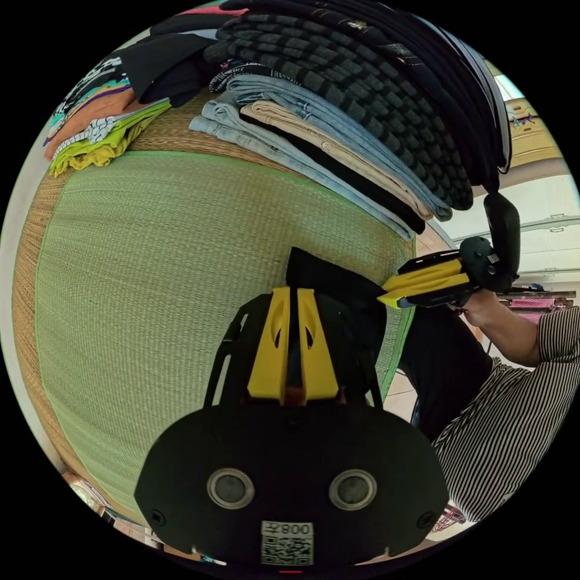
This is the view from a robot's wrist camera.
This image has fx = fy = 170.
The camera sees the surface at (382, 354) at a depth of 267 mm.
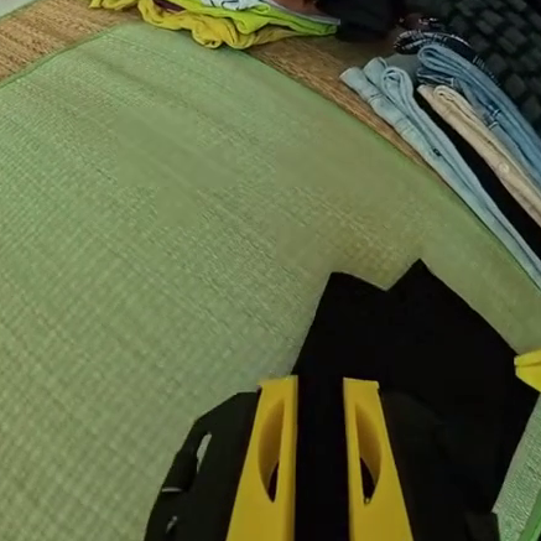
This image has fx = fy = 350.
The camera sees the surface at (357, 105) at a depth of 430 mm.
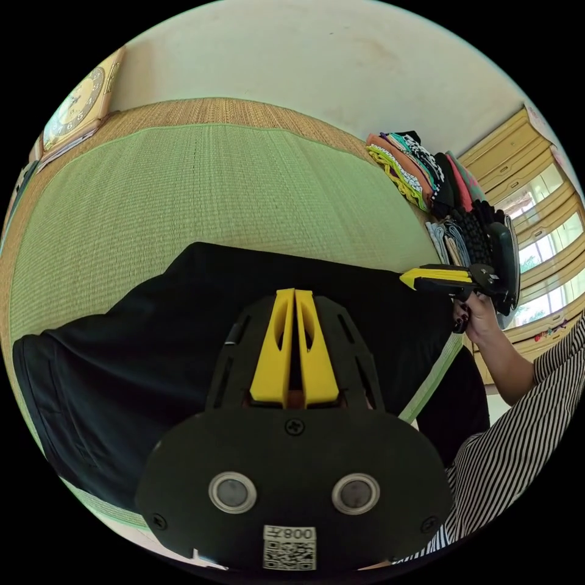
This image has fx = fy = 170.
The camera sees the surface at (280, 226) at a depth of 255 mm.
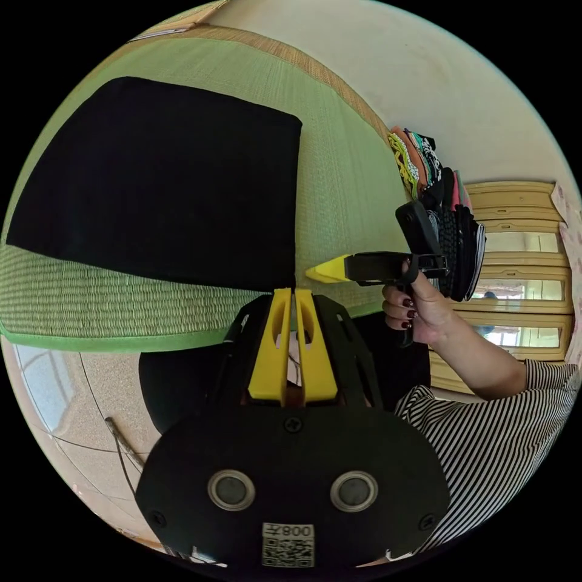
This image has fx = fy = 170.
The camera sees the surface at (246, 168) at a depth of 172 mm.
